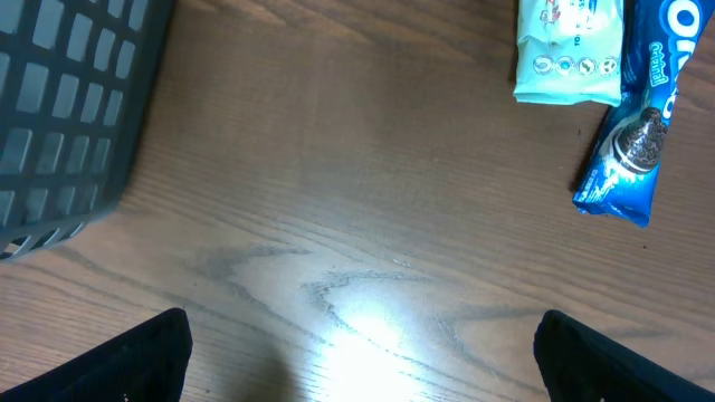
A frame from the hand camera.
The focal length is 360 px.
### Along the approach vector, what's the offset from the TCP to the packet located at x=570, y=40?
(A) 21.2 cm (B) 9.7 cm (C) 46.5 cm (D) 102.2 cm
A

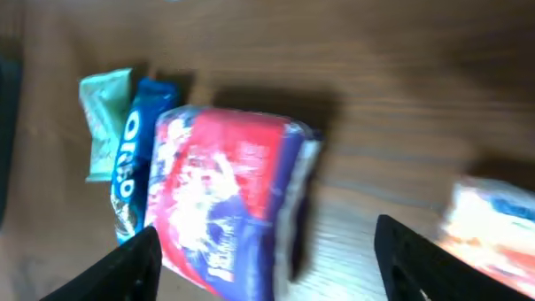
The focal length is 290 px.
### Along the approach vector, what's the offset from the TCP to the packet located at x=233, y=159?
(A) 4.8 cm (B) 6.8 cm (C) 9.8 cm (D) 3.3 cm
C

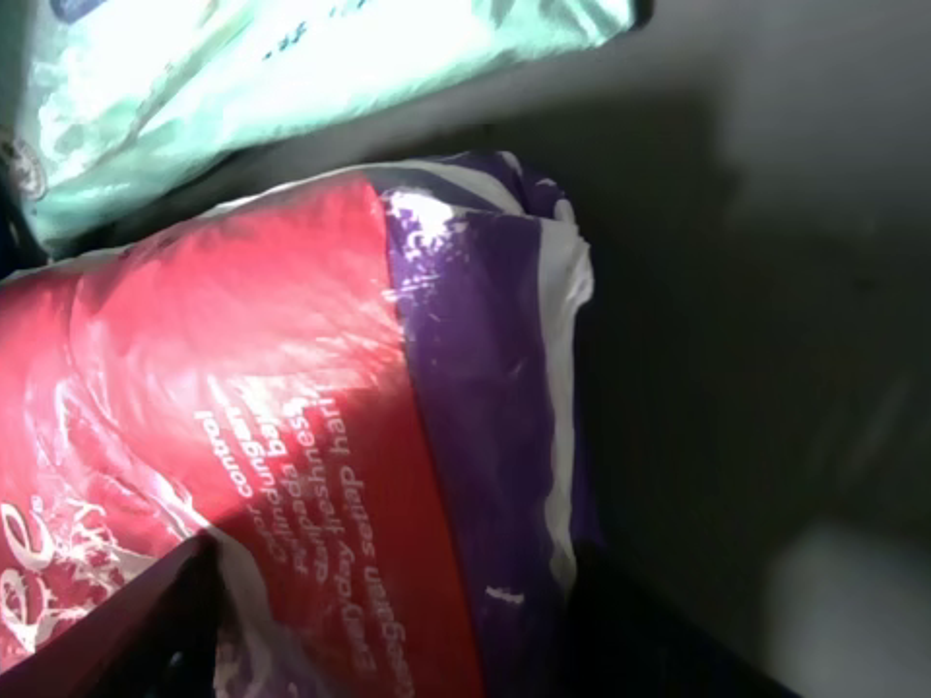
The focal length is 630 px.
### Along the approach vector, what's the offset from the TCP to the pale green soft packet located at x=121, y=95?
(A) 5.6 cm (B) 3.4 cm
B

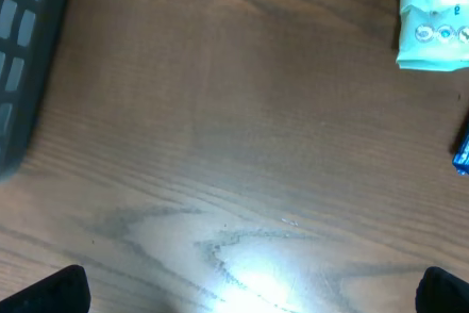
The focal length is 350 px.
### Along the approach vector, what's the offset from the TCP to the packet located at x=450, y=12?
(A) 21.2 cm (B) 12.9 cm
A

